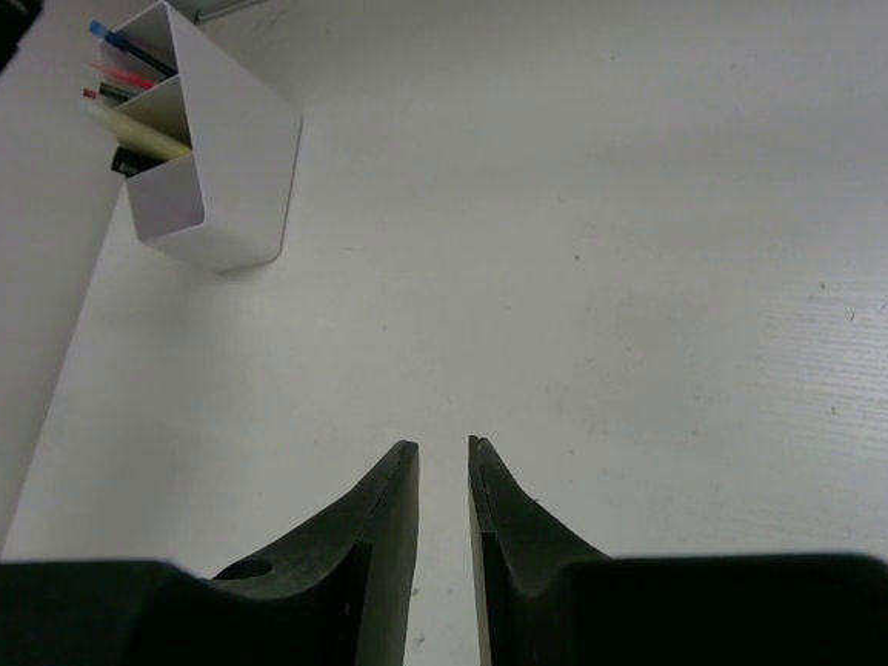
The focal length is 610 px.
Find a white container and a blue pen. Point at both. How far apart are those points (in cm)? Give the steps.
White container: at (210, 206), depth ≈ 43.7 cm
Blue pen: at (97, 29), depth ≈ 45.0 cm
Gap across the image ≈ 16.4 cm
Depth gap = 45.0 - 43.7 = 1.3 cm
Straight-line distance = √(gap across the image² + depth gap²) = √(16.4² + 1.3²) = 16.5 cm
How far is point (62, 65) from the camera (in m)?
0.65
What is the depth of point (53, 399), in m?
0.66
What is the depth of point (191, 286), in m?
0.56
